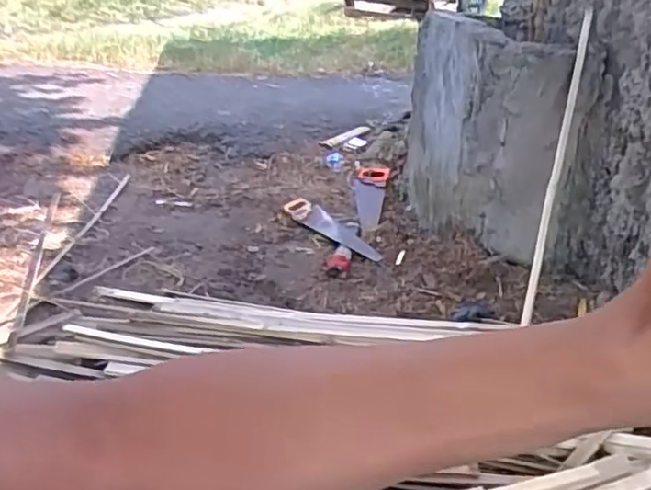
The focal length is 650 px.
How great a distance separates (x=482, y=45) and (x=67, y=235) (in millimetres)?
1258

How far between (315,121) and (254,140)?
0.364 metres

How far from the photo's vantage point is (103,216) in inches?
79.49

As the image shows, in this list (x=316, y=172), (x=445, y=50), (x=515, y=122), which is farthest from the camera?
(x=316, y=172)

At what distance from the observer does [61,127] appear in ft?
8.428

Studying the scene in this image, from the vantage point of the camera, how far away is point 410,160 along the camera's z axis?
2.249 meters

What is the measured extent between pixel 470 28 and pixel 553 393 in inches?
62.79

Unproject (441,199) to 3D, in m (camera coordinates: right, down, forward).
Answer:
(0.322, -0.128, 1.790)

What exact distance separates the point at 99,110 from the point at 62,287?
1343 millimetres

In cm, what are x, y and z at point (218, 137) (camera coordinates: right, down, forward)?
(-42.8, -43.3, 259.1)

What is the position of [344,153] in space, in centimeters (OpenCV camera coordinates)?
(7.5, -35.2, 248.4)

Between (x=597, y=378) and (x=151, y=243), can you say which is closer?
(x=597, y=378)

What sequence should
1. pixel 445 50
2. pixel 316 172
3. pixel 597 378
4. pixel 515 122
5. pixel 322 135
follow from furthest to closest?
1. pixel 322 135
2. pixel 316 172
3. pixel 445 50
4. pixel 515 122
5. pixel 597 378

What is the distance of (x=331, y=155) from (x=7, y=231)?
1124mm

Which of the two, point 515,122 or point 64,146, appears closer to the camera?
point 515,122

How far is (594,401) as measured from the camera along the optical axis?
22.7cm

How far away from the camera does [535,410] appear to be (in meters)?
0.238

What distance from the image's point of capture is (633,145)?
54.77 inches

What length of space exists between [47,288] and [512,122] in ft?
4.012

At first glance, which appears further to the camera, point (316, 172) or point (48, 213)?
point (316, 172)

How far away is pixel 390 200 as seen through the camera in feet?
7.198

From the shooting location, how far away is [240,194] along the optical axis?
88.89 inches

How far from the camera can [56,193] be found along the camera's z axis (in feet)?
7.067
